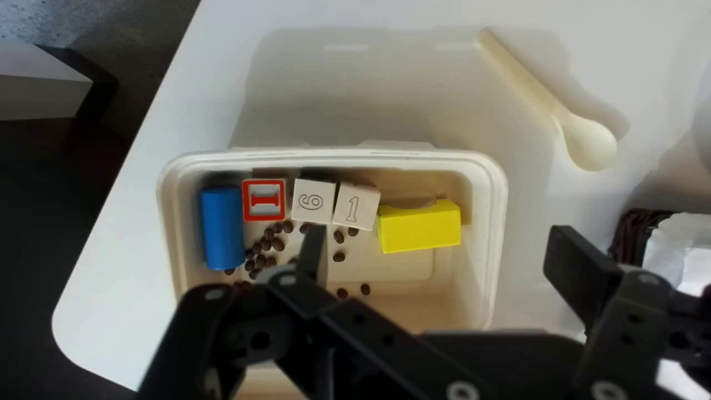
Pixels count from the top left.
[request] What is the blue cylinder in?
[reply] The blue cylinder is in the pale container.
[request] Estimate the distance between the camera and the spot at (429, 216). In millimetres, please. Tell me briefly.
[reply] Around 300 mm.
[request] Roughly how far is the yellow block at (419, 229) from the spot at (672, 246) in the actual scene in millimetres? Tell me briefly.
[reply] Around 165 mm, point to point.
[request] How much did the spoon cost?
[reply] The photo doesn't show the spoon's price, so I can't tell.
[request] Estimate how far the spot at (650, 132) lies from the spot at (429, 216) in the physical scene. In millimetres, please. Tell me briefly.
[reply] roughly 197 mm
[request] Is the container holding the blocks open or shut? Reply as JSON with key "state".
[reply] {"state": "open"}
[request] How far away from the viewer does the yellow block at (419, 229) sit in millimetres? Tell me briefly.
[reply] About 302 mm from the camera.
